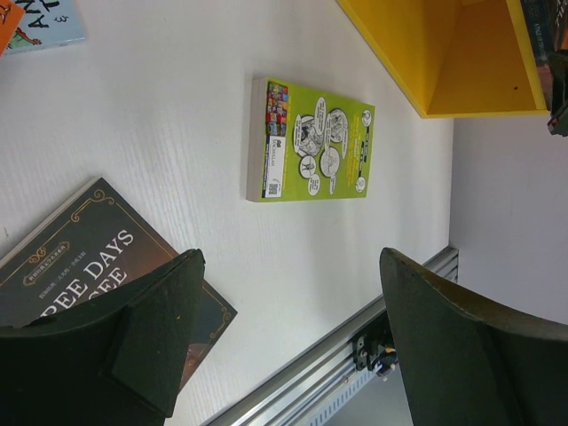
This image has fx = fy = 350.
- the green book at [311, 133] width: 13 cm.
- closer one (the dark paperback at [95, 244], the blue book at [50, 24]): The blue book.
